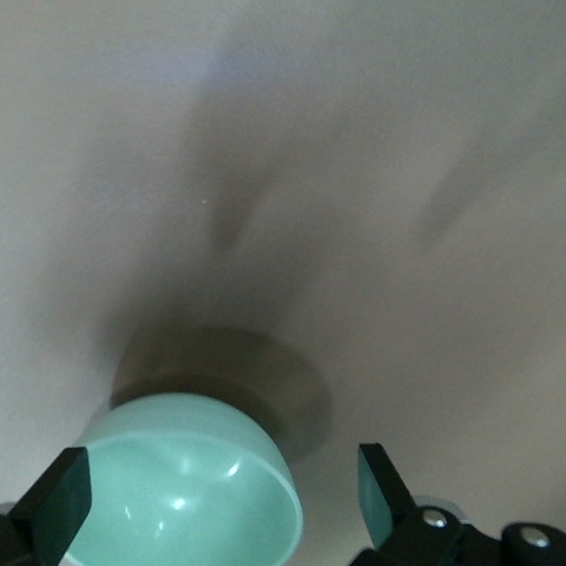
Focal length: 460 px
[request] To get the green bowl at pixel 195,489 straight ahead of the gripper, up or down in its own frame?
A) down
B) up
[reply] A
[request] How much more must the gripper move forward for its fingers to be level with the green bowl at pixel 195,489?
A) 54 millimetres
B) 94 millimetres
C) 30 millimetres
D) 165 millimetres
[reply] B
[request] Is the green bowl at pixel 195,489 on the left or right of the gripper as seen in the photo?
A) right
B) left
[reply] B
